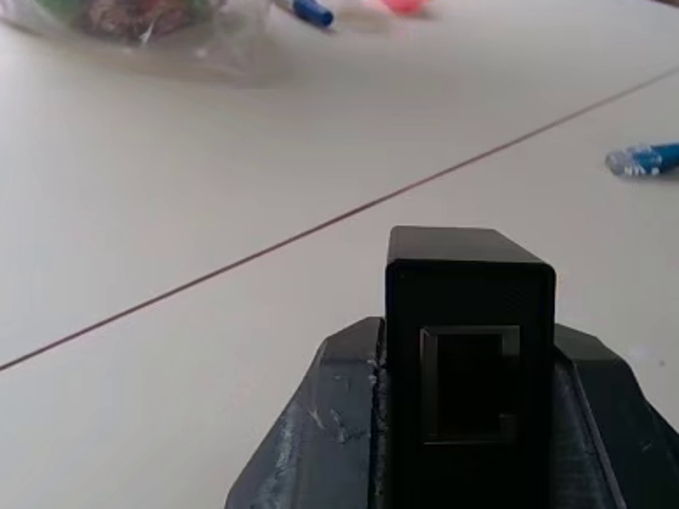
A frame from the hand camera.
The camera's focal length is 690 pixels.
The point at column 431, row 473 — depth? Give it in cm. No need to be exact. 8 cm
The point at column 196, row 67 — depth? Give it in cm. No need to be exact. 31 cm
The point at column 436, row 207 — depth? Give it in cm. No need to be exact. 23 cm
The point at column 555, row 135 — depth? Give it in cm. No need to be exact. 30 cm
The small flat matte-black plastic box at column 469, row 460 — depth? Give it in cm. No need to be exact. 8 cm
